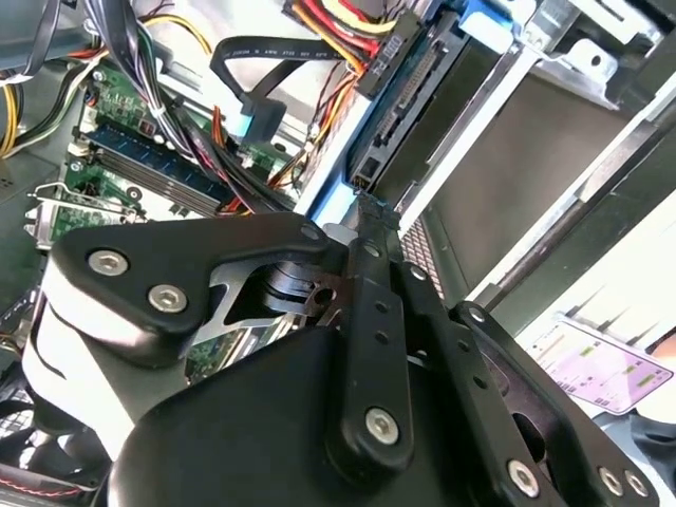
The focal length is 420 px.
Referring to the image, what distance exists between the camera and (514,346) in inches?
4.27

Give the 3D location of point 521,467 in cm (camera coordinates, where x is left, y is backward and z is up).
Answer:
(-3.0, -6.7, -3.5)

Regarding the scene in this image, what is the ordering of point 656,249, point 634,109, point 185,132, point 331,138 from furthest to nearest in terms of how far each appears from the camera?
point 656,249
point 185,132
point 331,138
point 634,109

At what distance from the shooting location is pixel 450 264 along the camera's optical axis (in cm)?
24.6

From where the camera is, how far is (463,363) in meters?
0.09

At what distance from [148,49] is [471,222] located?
0.20 metres

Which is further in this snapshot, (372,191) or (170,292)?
(372,191)

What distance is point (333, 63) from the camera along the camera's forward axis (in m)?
0.28

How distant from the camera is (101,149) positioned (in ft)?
0.96

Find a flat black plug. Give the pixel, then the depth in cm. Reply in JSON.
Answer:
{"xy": [389, 55], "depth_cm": 11.1}

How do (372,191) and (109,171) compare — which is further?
(109,171)

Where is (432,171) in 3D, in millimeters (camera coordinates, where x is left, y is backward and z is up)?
(-37, -160, 31)

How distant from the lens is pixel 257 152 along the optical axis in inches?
11.99

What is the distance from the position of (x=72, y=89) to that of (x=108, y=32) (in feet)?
0.41

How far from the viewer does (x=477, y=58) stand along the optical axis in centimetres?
13.9

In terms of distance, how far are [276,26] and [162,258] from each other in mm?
242

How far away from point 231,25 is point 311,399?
0.27 m

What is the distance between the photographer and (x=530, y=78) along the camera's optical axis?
254 millimetres
